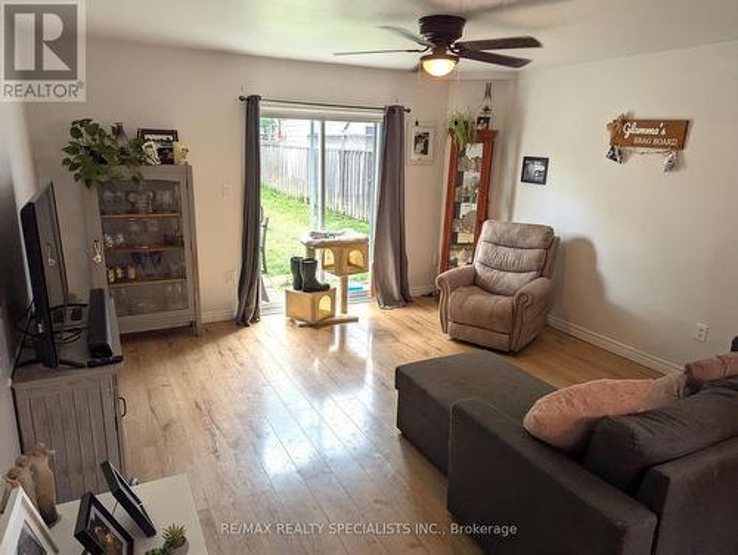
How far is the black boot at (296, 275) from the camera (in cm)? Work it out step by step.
Edges: (296, 256), (295, 290)
True span ≈ 31.5 cm
Span in the image = √((296 - 295)² + (290 - 256)²) = 34 px
Focal length ≈ 490 px
Distance = focal length × true span / span in the image = 490 × 31.5 / 34 = 454.0 cm
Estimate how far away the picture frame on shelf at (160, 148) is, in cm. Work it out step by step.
Edges: (137, 135), (178, 135)
True span ≈ 33.0 cm
Span in the image = 178 - 137 = 41 px
Distance = focal length × true span / span in the image = 490 × 33.0 / 41 = 394.4 cm
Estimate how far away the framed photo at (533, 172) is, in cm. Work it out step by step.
Edges: (534, 156), (534, 184)
True span ≈ 27.3 cm
Span in the image = 184 - 156 = 28 px
Distance = focal length × true span / span in the image = 490 × 27.3 / 28 = 477.8 cm
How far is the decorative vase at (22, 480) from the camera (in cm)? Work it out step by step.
Edges: (28, 456), (34, 505)
True span ≈ 12.5 cm
Span in the image = √((34 - 28)² + (505 - 456)²) = 49 px
Distance = focal length × true span / span in the image = 490 × 12.5 / 49 = 125.0 cm
